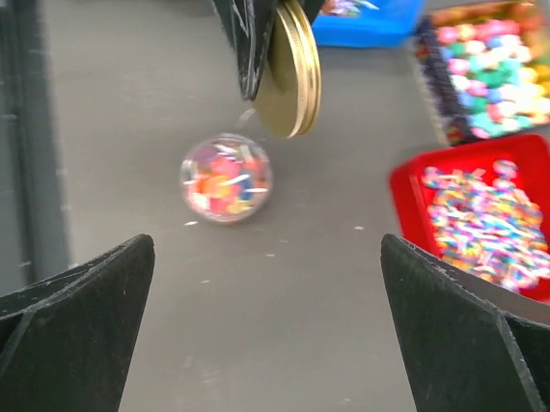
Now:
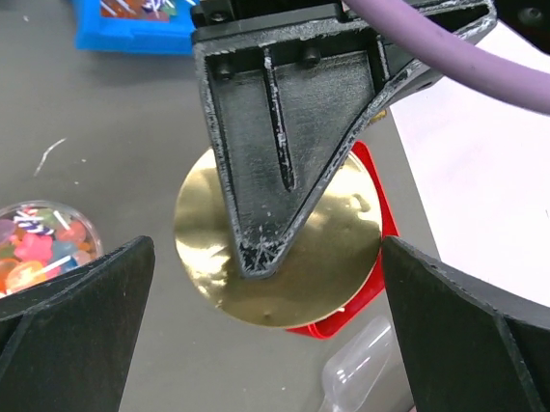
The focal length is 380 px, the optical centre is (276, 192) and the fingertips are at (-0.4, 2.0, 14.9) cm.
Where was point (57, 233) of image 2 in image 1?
[243, 164]
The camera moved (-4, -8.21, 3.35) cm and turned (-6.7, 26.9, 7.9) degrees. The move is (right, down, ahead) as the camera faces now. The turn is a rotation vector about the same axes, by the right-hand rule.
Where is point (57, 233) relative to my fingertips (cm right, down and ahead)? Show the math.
Same point in image 1: (243, 164)
Lens distortion: small
With the camera's turn undone = (243, 164) rotated by (6.7, -26.9, -7.9) degrees = (30, 129)
Parallax in y = 129 - 233 = -104 px
Pixels from centre = 129 - 192 = -63 px
Depth = (focal length * move down - pixels from centre * move ahead) / parallax = (380 * (-8.21) - (-63) * 3.35) / (-104) = (-3119.8 - (-211.05)) / (-104) = -2908.75 / (-104) = 28.0 cm
Right of the camera ~ -16.4 cm
Down from the camera ~ 3.1 cm
Offset = (right, down, depth) - fingertips = (-16.4, 3.1, 28.0) - (-0.4, 2.0, 14.9) = (-16.0, 1.1, 13.1) cm
Between the fingers? no
